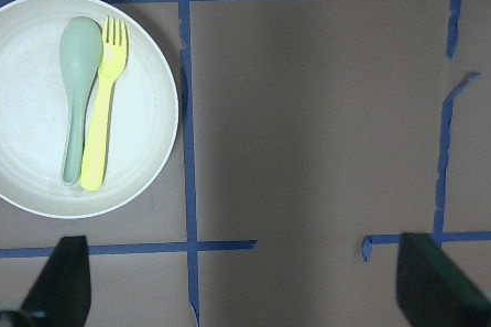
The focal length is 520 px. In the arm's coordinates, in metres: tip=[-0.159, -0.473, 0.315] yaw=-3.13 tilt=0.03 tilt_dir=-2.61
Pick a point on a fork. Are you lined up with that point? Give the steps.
Fork: pixel (113, 61)
Spot straight below the gripper: (215, 99)
Gap right in the image: about -0.088 m
Gap up in the image: about 0.038 m
Image right, in the arm's axes = (cos(yaw), sin(yaw)) = (cos(-3.13), sin(-3.13)) = (-1.000, -0.012)
Image up, in the arm's axes = (-sin(yaw), cos(yaw)) = (0.012, -1.000)
Move = gap right * image right + gap up * image up = -0.088 * (-1.000, -0.012) + 0.038 * (0.012, -1.000) = (0.088, -0.037) m
Goal = tip + move = (-0.159, -0.473) + (0.088, -0.037) = (-0.071, -0.510) m
Length of the move = sqrt(0.088^2 + (-0.037)^2) = 0.095 m
Lined up (within 0.02 m)? 0.095 >= 0.02, so no
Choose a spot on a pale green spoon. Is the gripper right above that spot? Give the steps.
Pale green spoon: pixel (82, 44)
Spot straight below the gripper: (215, 99)
Gap right in the image: about -0.114 m
Gap up in the image: about 0.053 m
Image right, in the arm's axes = (cos(yaw), sin(yaw)) = (cos(-3.13), sin(-3.13)) = (-1.000, -0.012)
Image up, in the arm's axes = (-sin(yaw), cos(yaw)) = (0.012, -1.000)
Move = gap right * image right + gap up * image up = -0.114 * (-1.000, -0.012) + 0.053 * (0.012, -1.000) = (0.115, -0.052) m
Goal = tip + move = (-0.159, -0.473) + (0.115, -0.052) = (-0.044, -0.525) m
Length of the move = sqrt(0.115^2 + (-0.052)^2) = 0.126 m
Lined up (within 0.02 m)? 0.126 >= 0.02, so no
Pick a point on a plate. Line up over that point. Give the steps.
Plate: pixel (9, 112)
Spot straight below the gripper: (215, 99)
Gap right in the image: about -0.189 m
Gap up in the image: about -0.009 m
Image right, in the arm's axes = (cos(yaw), sin(yaw)) = (cos(-3.13), sin(-3.13)) = (-1.000, -0.012)
Image up, in the arm's axes = (-sin(yaw), cos(yaw)) = (0.012, -1.000)
Move = gap right * image right + gap up * image up = -0.189 * (-1.000, -0.012) + (-0.009) * (0.012, -1.000) = (0.189, 0.011) m
Goal = tip + move = (-0.159, -0.473) + (0.189, 0.011) = (0.030, -0.462) m
Length of the move = sqrt(0.189^2 + 0.011^2) = 0.189 m
Lined up before the move (within 0.02 m)? 0.189 >= 0.02, so no
